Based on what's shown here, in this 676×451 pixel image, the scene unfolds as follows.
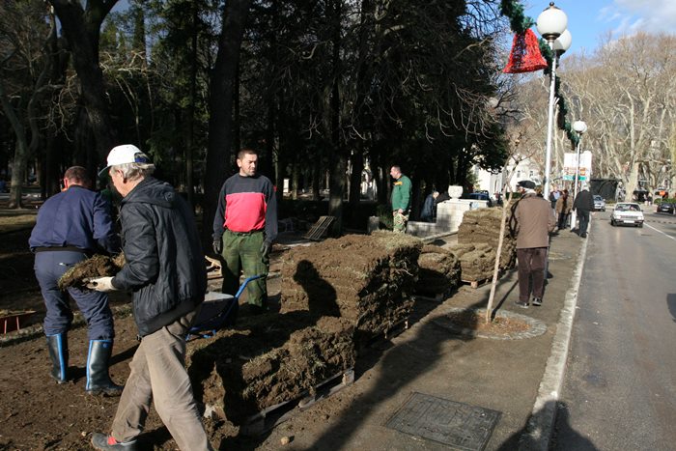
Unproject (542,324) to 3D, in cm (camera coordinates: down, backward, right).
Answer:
(140, -689, 288)

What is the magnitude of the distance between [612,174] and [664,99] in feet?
62.1

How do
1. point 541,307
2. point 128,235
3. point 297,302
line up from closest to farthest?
1. point 128,235
2. point 297,302
3. point 541,307

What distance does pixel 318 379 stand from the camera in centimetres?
395

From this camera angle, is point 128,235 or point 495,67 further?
point 495,67

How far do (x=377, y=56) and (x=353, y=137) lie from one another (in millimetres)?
2959

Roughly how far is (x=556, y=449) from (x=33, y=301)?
765 centimetres

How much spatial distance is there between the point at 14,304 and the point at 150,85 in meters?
17.1

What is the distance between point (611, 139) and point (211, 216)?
6241 centimetres

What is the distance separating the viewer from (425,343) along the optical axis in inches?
228

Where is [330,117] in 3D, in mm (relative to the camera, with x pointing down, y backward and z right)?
(-3655, -16516, -245)

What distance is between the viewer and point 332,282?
5008 millimetres

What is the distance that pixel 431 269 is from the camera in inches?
305

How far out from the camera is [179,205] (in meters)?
2.88

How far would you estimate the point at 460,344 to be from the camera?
19.2 feet

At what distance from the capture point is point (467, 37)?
15.3 meters

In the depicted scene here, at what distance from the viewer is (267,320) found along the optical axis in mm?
4320

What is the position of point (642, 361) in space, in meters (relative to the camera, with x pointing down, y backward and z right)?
(1.62, -5.80, 3.62)

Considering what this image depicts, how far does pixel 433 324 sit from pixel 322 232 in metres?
9.44

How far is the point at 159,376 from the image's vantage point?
2.84 meters

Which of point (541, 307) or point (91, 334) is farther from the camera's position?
point (541, 307)

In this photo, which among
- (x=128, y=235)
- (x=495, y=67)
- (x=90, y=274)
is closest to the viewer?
(x=128, y=235)

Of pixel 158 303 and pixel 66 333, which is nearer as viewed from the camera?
pixel 158 303
